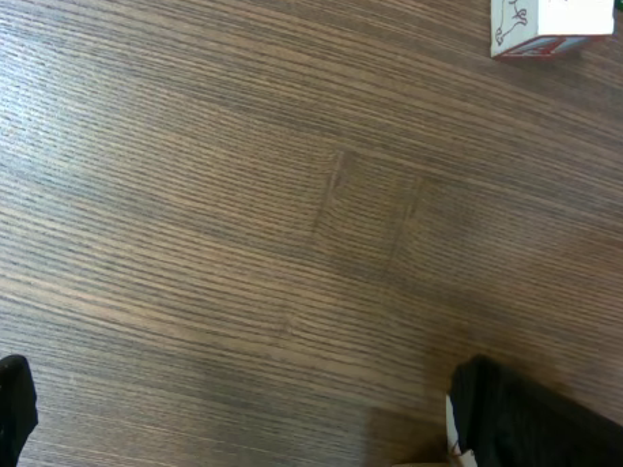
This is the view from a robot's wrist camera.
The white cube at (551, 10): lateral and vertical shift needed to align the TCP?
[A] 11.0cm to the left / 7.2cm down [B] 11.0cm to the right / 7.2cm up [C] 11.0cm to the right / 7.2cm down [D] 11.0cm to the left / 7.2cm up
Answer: [B] 11.0cm to the right / 7.2cm up
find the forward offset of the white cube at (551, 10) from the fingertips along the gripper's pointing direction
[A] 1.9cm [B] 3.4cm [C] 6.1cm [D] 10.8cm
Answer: [D] 10.8cm
